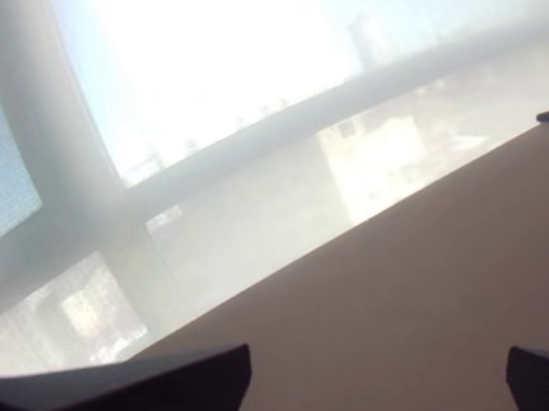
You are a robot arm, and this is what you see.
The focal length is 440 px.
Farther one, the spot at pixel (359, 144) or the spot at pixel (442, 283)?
The spot at pixel (359, 144) is further.
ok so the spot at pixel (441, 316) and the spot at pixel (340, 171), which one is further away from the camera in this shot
I think the spot at pixel (340, 171).
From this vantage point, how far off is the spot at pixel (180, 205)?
It's about 67.5 cm away.
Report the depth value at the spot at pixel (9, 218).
I'd estimate 61.0 cm.
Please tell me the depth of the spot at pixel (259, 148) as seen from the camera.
It's roughly 69.3 cm from the lens.
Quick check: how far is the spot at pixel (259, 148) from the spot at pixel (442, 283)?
My estimate is 43.1 cm.
